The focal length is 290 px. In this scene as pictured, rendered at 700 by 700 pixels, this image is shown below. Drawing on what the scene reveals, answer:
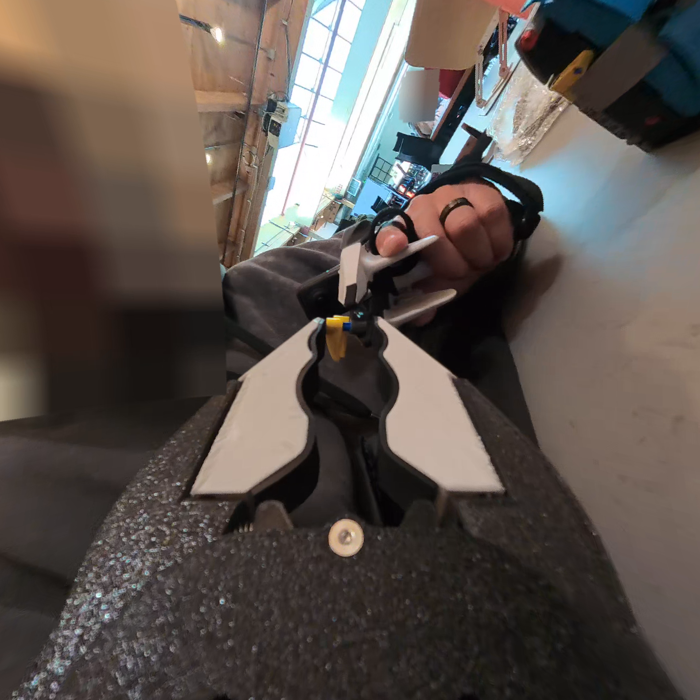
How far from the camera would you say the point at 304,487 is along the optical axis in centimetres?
7.4

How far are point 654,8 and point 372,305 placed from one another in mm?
192

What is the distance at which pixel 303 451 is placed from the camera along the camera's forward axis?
0.071 meters

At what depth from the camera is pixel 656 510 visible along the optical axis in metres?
0.104

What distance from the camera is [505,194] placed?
333mm

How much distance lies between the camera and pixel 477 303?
28.3 cm

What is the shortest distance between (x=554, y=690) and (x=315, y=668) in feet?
0.099

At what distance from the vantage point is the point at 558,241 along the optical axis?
23.6cm

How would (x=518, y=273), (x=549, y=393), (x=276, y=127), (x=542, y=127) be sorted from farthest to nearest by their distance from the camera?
(x=276, y=127), (x=542, y=127), (x=518, y=273), (x=549, y=393)

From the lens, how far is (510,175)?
19.9cm

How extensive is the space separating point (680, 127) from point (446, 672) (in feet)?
0.909

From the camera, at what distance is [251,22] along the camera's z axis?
11.693 ft

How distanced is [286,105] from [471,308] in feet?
16.499

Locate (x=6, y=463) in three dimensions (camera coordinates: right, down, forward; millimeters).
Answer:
(-259, 86, 222)

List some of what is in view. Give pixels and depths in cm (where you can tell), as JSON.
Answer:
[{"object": "dark ring", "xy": [453, 206]}, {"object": "pale screw", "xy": [346, 537], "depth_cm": 5.4}, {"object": "black strap", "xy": [525, 212], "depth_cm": 20.0}]

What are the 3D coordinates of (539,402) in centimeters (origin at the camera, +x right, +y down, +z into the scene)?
(11.3, 3.1, 17.5)

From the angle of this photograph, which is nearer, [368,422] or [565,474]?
[565,474]

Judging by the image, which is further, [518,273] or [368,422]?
[368,422]
